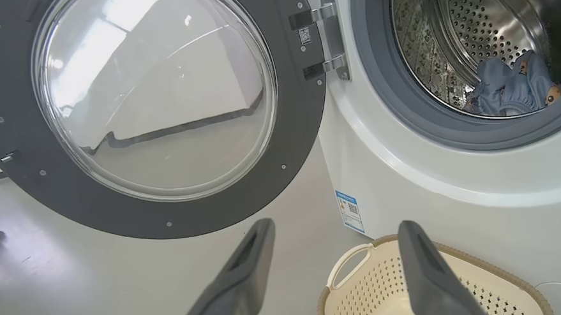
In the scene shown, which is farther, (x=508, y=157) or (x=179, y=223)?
(x=179, y=223)

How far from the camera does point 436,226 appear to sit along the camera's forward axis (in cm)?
47.2

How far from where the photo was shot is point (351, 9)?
421 millimetres

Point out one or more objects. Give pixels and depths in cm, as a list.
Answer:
- clothes (508,85): 44.0 cm
- cream basket (365,261): 48.3 cm
- washing machine (493,216): 37.6 cm

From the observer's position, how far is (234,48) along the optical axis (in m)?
0.417

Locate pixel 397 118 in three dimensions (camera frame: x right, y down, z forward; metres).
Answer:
(0.176, -0.058, 0.454)

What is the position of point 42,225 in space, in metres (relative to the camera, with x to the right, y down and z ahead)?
(-0.886, 0.256, 1.258)

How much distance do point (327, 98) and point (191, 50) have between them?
231mm

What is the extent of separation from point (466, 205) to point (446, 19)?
15.45 inches

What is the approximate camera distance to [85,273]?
2.997 ft

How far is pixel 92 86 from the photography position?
0.396 meters

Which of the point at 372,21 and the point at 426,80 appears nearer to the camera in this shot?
the point at 372,21

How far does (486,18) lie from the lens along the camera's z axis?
54.8cm

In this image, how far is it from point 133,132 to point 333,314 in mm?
370

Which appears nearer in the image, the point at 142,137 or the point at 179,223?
the point at 142,137

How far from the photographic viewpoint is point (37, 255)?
107.8 centimetres

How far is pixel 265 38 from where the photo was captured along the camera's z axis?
1.405 feet

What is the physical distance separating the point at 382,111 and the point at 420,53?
0.192 m
